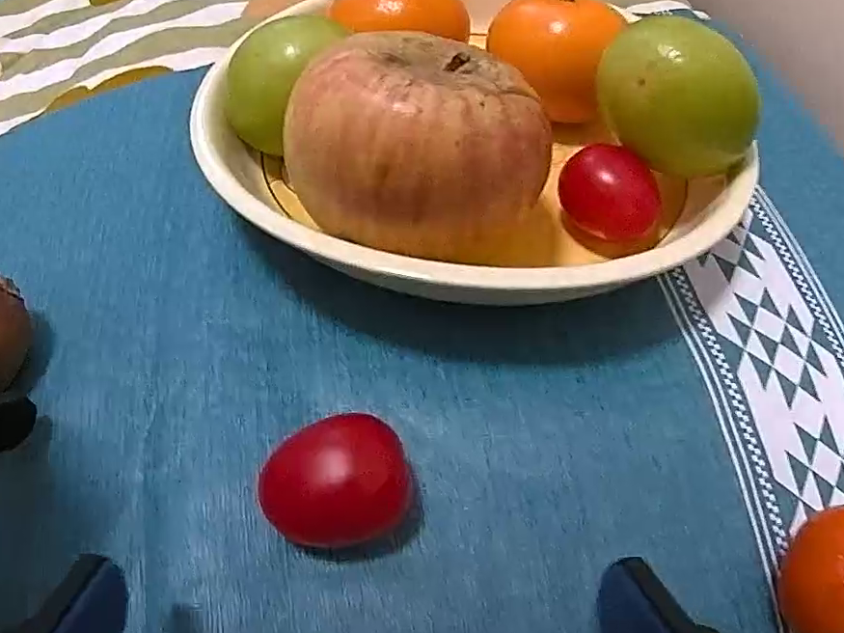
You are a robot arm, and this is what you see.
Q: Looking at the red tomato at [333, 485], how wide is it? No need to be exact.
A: To grasp the red tomato at [333, 485], the gripper must open about 3 cm.
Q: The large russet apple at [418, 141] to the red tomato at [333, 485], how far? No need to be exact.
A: From the large russet apple at [418, 141] to the red tomato at [333, 485] it is 8 cm.
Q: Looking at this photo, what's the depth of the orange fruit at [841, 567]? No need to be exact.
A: The z-distance from the camera to the orange fruit at [841, 567] is 10 cm.
